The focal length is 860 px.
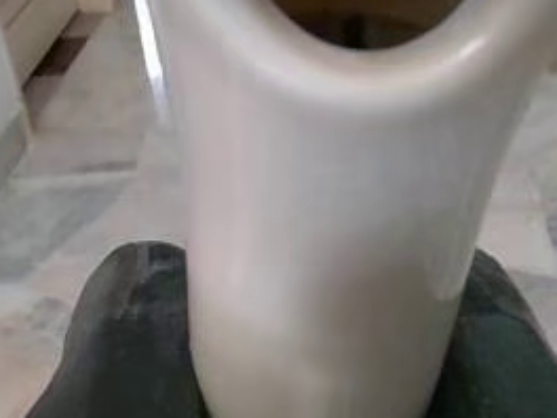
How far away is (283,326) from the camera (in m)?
0.061

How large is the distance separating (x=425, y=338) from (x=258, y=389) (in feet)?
0.043

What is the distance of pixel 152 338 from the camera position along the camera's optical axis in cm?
7.2

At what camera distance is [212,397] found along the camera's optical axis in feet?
0.229

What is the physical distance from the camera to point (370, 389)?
2.55 inches

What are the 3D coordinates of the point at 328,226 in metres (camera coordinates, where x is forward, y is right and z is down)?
(0.057, 0.003, 0.001)

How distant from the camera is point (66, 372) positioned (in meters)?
0.072

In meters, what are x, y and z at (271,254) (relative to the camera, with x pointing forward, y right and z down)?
(0.059, -0.001, 0.003)

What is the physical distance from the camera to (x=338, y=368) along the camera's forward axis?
6.3cm

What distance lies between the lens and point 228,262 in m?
0.061

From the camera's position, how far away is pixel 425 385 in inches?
2.73

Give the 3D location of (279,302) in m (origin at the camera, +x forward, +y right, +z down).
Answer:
(0.060, 0.000, 0.007)

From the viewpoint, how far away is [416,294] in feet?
0.201
